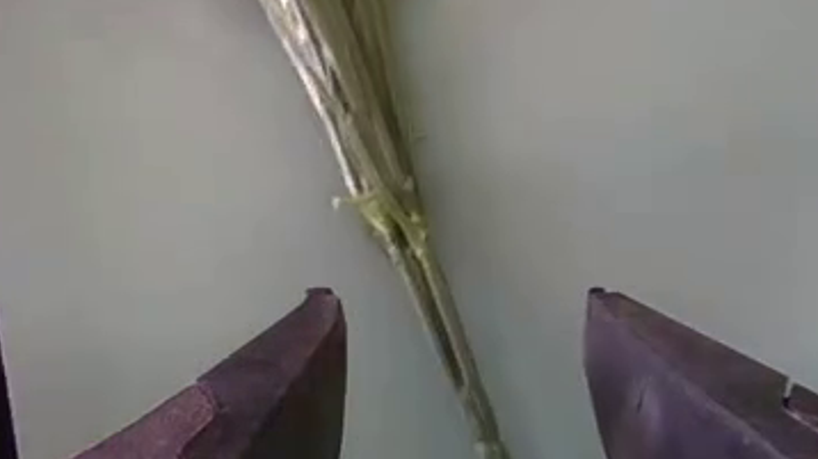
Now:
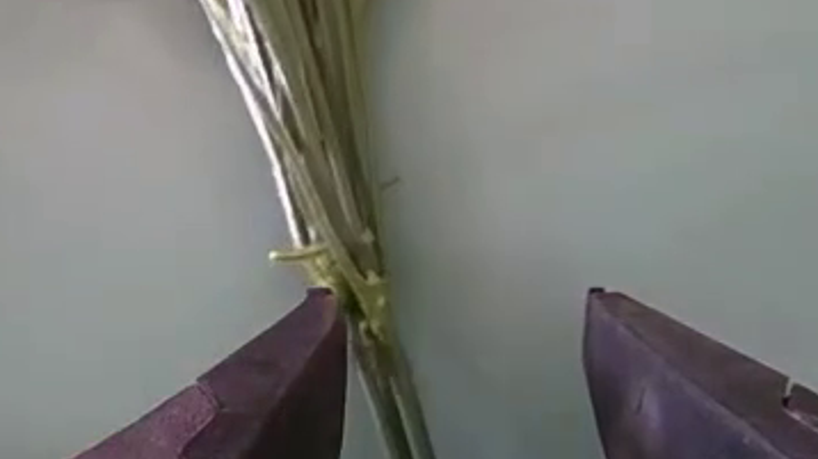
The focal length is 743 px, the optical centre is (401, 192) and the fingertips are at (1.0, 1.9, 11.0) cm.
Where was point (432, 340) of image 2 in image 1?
[465, 262]
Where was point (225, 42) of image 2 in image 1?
[278, 27]
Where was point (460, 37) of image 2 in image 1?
[475, 5]
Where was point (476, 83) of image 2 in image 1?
[491, 45]
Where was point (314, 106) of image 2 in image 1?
[358, 79]
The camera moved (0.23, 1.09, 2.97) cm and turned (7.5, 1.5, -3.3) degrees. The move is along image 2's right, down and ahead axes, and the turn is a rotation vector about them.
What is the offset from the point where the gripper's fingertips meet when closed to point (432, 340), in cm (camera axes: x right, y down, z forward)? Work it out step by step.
Match in image 1: (465, 262)
Lens distortion: small
Without the rotation = (465, 262) rotated by (-7.5, -1.5, 3.3) degrees = (440, 365)
Shift in y = 365 - 340 = 25 px
Pixels from centre = 365 - 192 = 173 px
Depth = (focal length · move down - pixels from centre · move ahead) / shift = (743 · 1.09 - 173 · 2.97) / 25 = (809.87 - 513.81) / 25 = 296.06 / 25 = 11.8 cm
Right of the camera = (x - centre x) · depth / focal length = (432 - 401) · 11.8 / 743 = 0.5 cm
Down from the camera = (y - centre y) · depth / focal length = (340 - 192) · 11.8 / 743 = 2.4 cm
Offset = (right, down, depth) - fingertips = (0.5, 2.4, 11.8) - (1.0, 1.9, 11.0) = (-0.5, 0.5, 0.8) cm
Between the fingers? maybe
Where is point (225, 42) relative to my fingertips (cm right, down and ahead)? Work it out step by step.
Match in image 1: (278, 27)
Lens distortion: small
Without the rotation = (278, 27) rotated by (-7.5, -1.5, 3.3) degrees = (267, 119)
Shift in y = 119 - 42 = 77 px
Pixels from centre = 119 - 192 = -73 px
Depth = (focal length · move down - pixels from centre · move ahead) / shift = (743 · 1.09 - (-73) · 2.97) / 77 = (809.87 - (-216.81)) / 77 = 1026.68 / 77 = 13.3 cm
Right of the camera = (x - centre x) · depth / focal length = (225 - 401) · 13.3 / 743 = -3.2 cm
Down from the camera = (y - centre y) · depth / focal length = (42 - 192) · 13.3 / 743 = -2.7 cm
Offset = (right, down, depth) - fingertips = (-3.2, -2.7, 13.3) - (1.0, 1.9, 11.0) = (-4.2, -4.6, 2.3) cm
Between the fingers? no
